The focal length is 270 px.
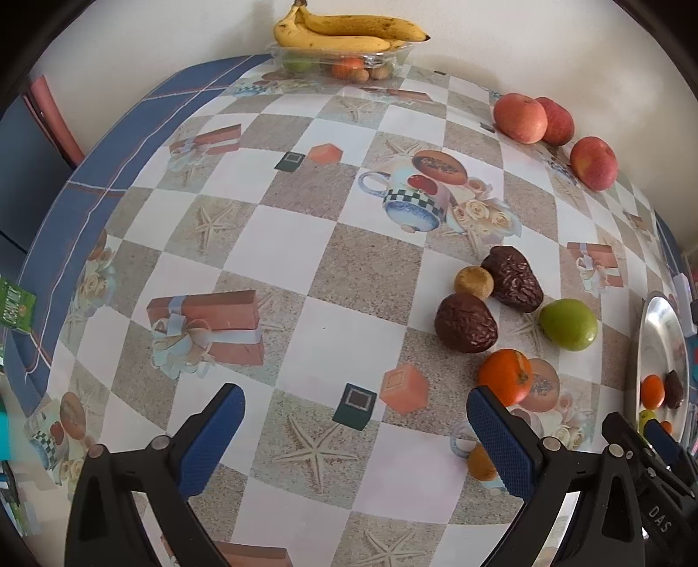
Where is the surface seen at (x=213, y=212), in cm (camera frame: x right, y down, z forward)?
(-11.6, -7.8, 19.0)

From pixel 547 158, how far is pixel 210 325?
417 millimetres

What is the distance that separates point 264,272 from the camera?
0.573 feet

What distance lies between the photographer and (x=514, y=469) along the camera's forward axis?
0.209 feet

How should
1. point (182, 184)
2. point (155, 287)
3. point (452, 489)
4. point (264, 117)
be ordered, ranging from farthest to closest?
point (264, 117), point (182, 184), point (155, 287), point (452, 489)

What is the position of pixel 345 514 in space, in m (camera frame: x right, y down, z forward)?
(-0.005, 0.127, 0.128)

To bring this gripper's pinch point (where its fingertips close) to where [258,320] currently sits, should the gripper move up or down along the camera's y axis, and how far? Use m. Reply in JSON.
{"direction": "up", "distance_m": 0.026}

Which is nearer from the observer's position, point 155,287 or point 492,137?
point 155,287

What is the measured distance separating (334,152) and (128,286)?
216 millimetres

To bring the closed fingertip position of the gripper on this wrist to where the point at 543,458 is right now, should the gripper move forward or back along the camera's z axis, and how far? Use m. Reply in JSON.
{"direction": "back", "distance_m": 0.074}

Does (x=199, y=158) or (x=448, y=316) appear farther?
(x=199, y=158)

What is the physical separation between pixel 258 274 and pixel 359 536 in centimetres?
18.7

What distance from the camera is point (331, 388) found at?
0.153 m

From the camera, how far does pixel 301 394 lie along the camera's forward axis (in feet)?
0.496

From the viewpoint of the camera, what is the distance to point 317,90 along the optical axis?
0.831ft

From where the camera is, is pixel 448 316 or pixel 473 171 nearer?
pixel 448 316

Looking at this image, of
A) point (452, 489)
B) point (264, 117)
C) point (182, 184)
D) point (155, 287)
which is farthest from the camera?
point (264, 117)

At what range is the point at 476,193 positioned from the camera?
206 mm

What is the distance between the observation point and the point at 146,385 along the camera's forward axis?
0.474ft

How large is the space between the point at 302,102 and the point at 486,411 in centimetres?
33.2

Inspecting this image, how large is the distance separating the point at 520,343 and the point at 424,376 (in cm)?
8.0

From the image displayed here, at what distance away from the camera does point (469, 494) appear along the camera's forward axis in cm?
13.3

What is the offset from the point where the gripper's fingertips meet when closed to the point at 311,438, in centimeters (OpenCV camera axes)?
(-2.5, 4.3, 1.3)

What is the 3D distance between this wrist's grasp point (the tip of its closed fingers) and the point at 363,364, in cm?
2.9

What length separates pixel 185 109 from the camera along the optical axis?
250mm

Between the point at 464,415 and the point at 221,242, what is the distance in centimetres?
21.0

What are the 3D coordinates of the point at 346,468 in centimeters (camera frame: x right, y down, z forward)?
(-0.4, 9.6, 13.9)
